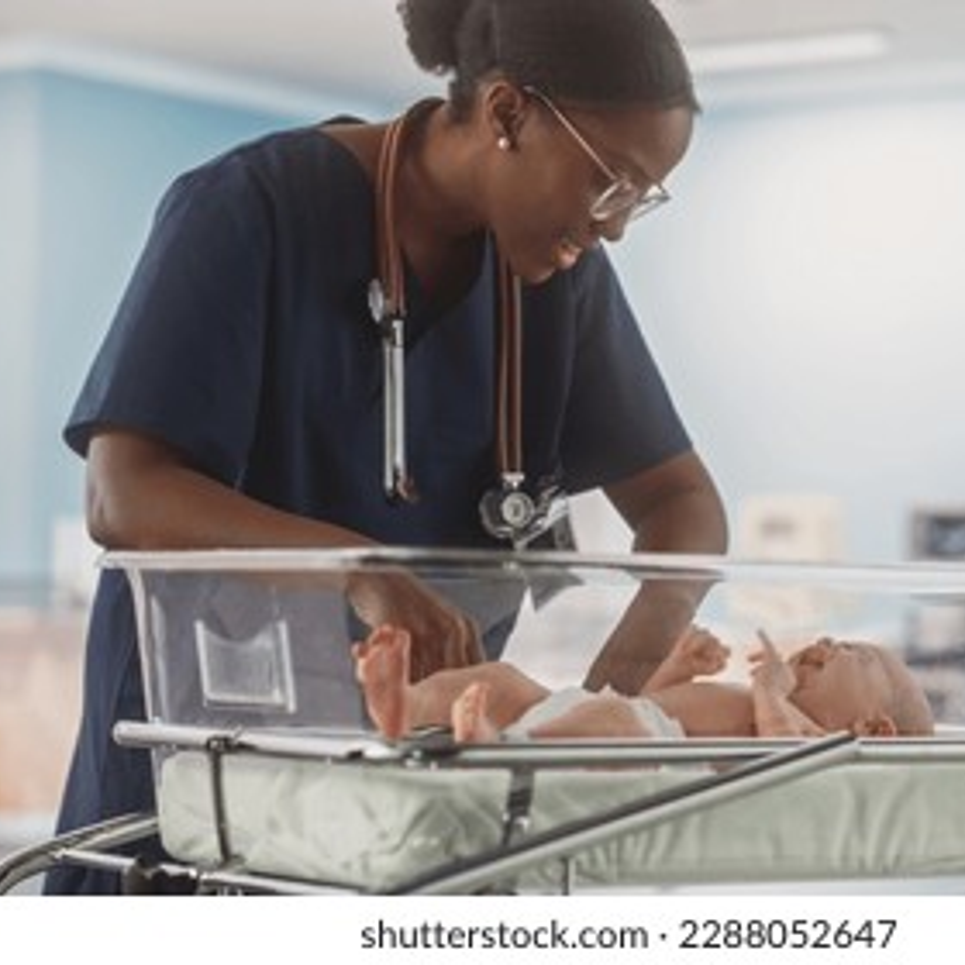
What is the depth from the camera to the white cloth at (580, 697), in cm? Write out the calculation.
Opposite edges: (502, 733), (683, 730)
Physical size across the line of sight ≈ 13.4 cm
Apparent size = √((683 - 502)² + (733 - 730)²) = 181 px
Focal length ≈ 3930 px
Distance = focal length × physical size / apparent size = 3930 × 13.4 / 181 = 291.0 cm
